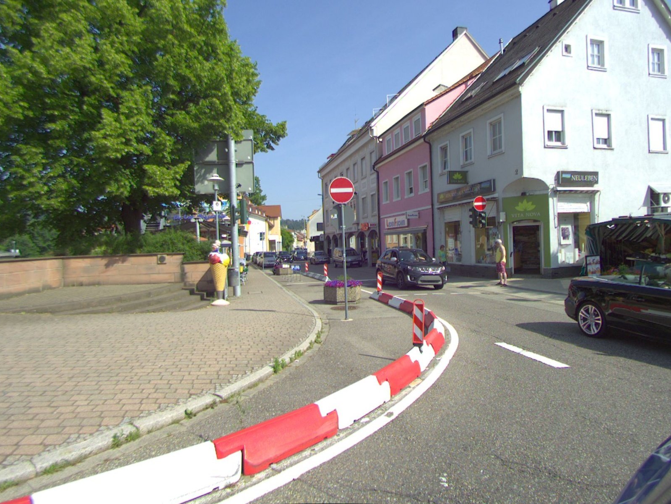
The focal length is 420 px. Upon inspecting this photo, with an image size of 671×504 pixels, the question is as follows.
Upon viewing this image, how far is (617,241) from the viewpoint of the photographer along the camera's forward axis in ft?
56.4

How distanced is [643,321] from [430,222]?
1818 centimetres

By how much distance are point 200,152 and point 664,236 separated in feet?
57.4

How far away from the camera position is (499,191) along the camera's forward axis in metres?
18.0

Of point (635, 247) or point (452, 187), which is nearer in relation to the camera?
point (635, 247)

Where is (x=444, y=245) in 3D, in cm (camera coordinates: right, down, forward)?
(550, -31, 2100)

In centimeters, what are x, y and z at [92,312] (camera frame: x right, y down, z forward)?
(-556, 133, 949)

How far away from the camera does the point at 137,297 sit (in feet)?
36.2

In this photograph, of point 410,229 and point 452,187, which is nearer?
point 452,187

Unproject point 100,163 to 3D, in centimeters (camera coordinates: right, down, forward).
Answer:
(-716, -259, 1258)

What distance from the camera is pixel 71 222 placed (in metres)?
17.5

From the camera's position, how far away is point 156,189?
488 inches

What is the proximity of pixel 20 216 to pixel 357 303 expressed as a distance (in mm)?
13085

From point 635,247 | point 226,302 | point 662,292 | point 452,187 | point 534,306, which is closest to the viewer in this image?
point 662,292

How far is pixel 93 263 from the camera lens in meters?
13.4

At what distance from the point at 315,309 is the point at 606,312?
6787 millimetres

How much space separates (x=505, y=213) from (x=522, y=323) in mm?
9994

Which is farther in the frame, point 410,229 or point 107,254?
point 410,229

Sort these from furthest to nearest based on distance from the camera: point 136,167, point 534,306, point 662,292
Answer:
point 136,167, point 534,306, point 662,292

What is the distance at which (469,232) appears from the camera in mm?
20481

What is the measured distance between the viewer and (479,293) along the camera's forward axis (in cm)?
1445

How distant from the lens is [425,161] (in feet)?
80.9

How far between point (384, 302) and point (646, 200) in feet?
46.5
